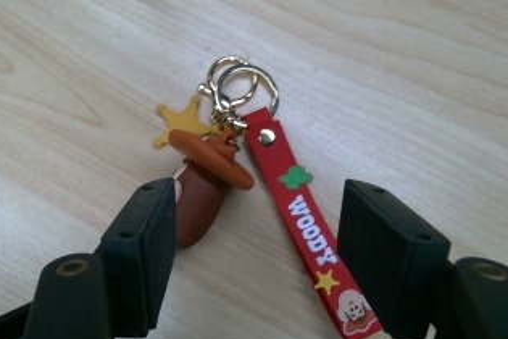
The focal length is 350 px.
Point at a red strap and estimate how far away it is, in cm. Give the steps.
Location: (286, 175)
Edge pixels: (256, 112), (363, 338)
Size in pixels = sqrt((363 - 256)**2 + (338 - 112)**2) = 250 px
Real size ~ 10.6 cm
Depth = focal length * real size / size in pixels = 350 * 10.6 / 250 = 14.8 cm
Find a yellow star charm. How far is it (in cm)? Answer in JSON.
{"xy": [181, 120], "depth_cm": 16.0}
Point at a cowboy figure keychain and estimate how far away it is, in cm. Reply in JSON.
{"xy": [210, 173], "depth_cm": 13.5}
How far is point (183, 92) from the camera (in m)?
0.163
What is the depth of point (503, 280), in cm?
6.5
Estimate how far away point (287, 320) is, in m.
0.156
